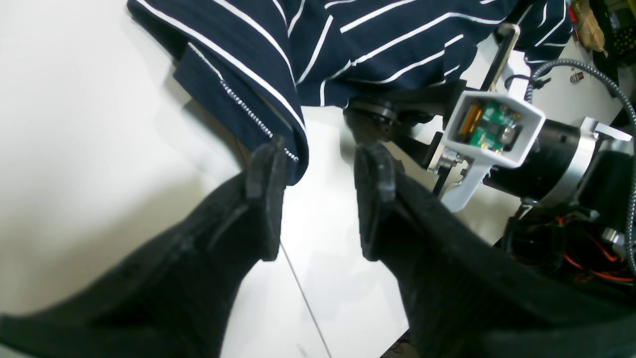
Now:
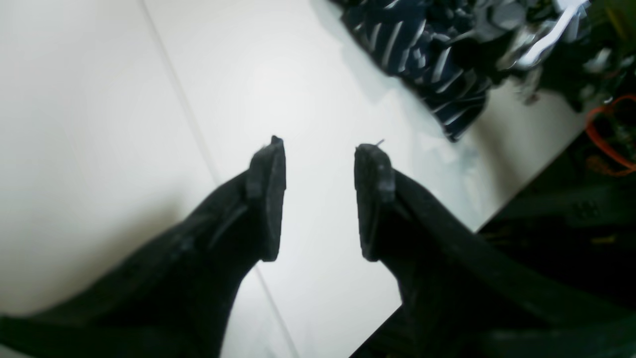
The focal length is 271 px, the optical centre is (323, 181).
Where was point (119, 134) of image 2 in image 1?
[111, 96]
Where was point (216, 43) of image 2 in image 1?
out of view
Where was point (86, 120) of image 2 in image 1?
[68, 76]
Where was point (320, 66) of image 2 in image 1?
hidden
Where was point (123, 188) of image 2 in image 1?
[120, 166]
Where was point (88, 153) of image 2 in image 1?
[73, 120]
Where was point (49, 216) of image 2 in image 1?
[28, 199]
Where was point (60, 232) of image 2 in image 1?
[43, 220]
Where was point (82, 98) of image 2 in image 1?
[62, 46]
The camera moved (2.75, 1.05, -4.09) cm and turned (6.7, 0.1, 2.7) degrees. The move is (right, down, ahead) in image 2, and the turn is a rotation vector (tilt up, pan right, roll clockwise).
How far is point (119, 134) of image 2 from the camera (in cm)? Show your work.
In image 1: (111, 96)
Lens distortion: small
With the camera's turn undone = (111, 96) rotated by (-6.7, -0.1, -2.7) degrees = (113, 139)
Parallax in x = 113 - 119 = -6 px, too small to triangulate
Depth ~ 21.2 cm
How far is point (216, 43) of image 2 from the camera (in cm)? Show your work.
In image 1: out of view, so can't triangulate
Depth ~ 26.7 cm
